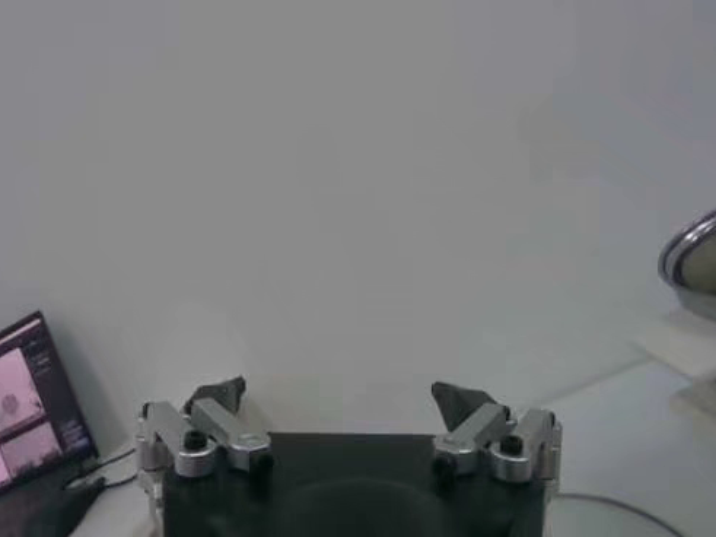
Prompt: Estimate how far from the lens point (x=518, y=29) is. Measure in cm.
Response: 62.6

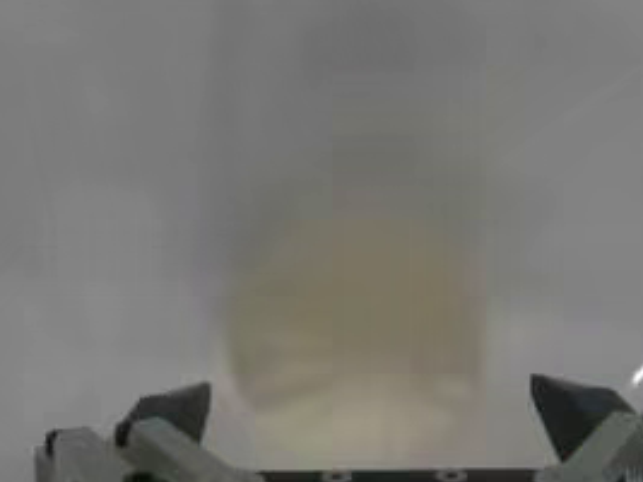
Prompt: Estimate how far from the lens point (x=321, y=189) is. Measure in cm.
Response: 24.7

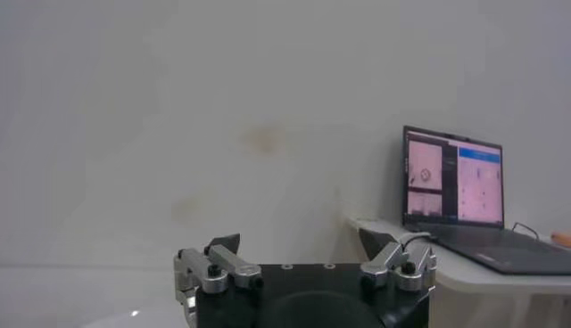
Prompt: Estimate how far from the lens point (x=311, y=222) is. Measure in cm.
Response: 75.0

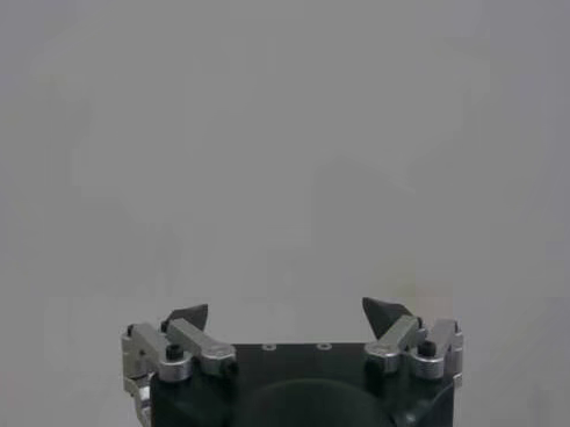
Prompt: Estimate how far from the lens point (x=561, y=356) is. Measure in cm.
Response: 55.8

